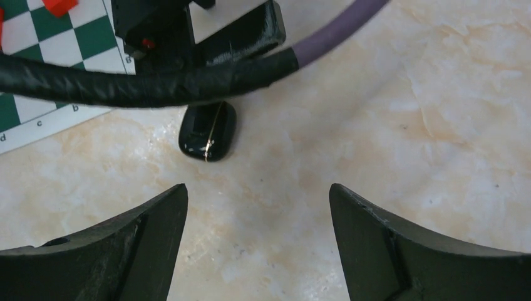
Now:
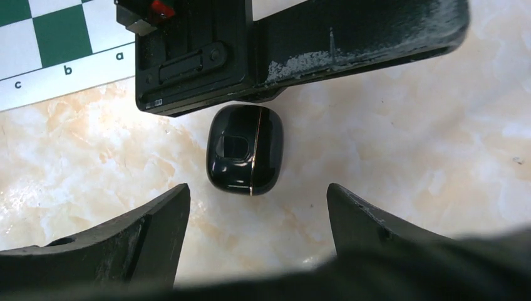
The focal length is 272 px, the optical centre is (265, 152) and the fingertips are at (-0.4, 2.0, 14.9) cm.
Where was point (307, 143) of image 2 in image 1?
[252, 136]
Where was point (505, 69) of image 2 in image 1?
[383, 65]
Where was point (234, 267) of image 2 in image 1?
[209, 234]
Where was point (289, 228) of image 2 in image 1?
[247, 199]
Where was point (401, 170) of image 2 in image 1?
[322, 145]
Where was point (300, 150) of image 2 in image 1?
[248, 141]
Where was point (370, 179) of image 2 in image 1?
[301, 153]
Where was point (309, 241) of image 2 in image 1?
[262, 207]
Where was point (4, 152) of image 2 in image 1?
[30, 174]
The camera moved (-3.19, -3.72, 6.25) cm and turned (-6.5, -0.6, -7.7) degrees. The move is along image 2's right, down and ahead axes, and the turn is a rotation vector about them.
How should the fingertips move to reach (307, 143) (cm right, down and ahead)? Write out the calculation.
Match in image 1: (252, 136)
Lens distortion: small
Without the rotation = (252, 136) rotated by (6.5, 0.6, 7.7) degrees = (259, 103)
Disparity in x = 259 - 307 = -48 px
Pixels from centre = 259 - 265 = -6 px
Depth = (focal length * move right - pixels from centre * move ahead) / disparity = (272 * (-3.19) - (-6) * 6.25) / (-48) = (-867.68 - (-37.5)) / (-48) = -830.18 / (-48) = 17.3 cm
Right of the camera = (x - centre x) * depth / focal length = (307 - 265) * 17.3 / 272 = 2.7 cm
Down from the camera = (y - centre y) * depth / focal length = (143 - 152) * 17.3 / 272 = -0.6 cm
From the fingertips = (right, down, depth) - fingertips = (2.7, -0.6, 17.3) - (-0.4, 2.0, 14.9) = (3.1, -2.6, 2.4) cm
Between the fingers? no
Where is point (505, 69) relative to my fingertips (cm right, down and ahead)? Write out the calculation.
Match in image 1: (383, 65)
Lens distortion: small
Without the rotation = (383, 65) rotated by (6.5, 0.6, 7.7) degrees = (405, 47)
Disparity in x = 405 - 505 = -100 px
Pixels from centre = 405 - 265 = 140 px
Depth = (focal length * move right - pixels from centre * move ahead) / disparity = (272 * (-3.19) - 140 * 6.25) / (-100) = (-867.68 - 875) / (-100) = -1742.68 / (-100) = 17.4 cm
Right of the camera: about 15.6 cm
Down from the camera: about -5.4 cm
From the fingertips = (right, down, depth) - fingertips = (15.6, -5.4, 17.4) - (-0.4, 2.0, 14.9) = (16.0, -7.4, 2.5) cm
Between the fingers? no
